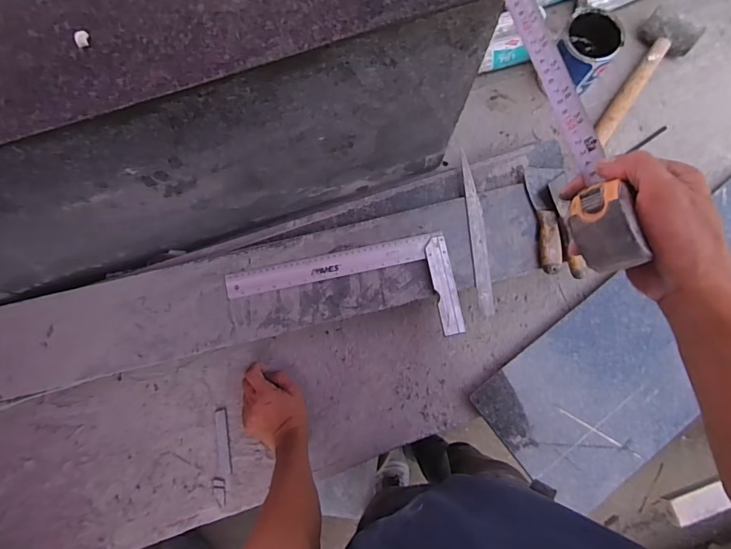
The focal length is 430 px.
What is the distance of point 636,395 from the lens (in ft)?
2.421

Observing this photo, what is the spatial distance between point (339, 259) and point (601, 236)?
44.3 centimetres

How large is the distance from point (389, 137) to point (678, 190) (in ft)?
1.312

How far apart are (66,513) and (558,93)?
0.951 metres

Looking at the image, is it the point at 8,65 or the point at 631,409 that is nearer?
the point at 8,65

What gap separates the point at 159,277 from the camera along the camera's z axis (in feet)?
2.302

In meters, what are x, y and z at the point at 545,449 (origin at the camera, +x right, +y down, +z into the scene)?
(0.302, 0.293, 0.721)

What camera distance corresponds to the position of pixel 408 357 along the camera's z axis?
2.509 feet

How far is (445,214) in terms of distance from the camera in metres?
0.723

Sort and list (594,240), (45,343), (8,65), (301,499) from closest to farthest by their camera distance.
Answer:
(594,240) < (8,65) < (301,499) < (45,343)

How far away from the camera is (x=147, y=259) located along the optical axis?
2.486 feet

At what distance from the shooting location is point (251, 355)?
0.764 m

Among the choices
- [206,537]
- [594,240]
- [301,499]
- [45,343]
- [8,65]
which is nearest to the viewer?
[594,240]

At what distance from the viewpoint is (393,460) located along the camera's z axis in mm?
1412

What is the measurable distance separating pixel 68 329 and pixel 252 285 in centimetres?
30.8

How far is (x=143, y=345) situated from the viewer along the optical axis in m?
0.684

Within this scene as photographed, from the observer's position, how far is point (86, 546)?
713 mm

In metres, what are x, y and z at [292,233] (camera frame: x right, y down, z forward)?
(-0.123, -0.069, 0.729)

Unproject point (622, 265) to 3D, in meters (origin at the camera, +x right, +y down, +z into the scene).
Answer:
(0.192, -0.007, 0.321)

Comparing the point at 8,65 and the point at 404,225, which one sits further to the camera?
the point at 404,225

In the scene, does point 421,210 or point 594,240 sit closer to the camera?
point 594,240

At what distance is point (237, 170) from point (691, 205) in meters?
0.480

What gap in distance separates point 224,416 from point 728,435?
2.237 feet
